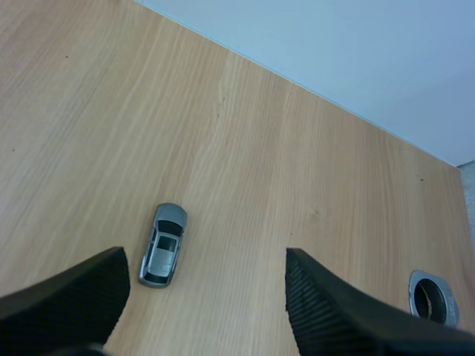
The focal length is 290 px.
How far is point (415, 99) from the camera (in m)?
0.36
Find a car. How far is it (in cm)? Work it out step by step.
Position in the image: (159, 261)
Opposite edges: (152, 287), (174, 204)
Size in pixels = √((174 − 152)² + (287 − 204)²) = 86 px
Physical size ≈ 6.8 cm
Distance = focal length × physical size ÷ size in pixels = 290 × 6.8 ÷ 86 = 22.9 cm
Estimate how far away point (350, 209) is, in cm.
34.2
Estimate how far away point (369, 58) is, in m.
0.32
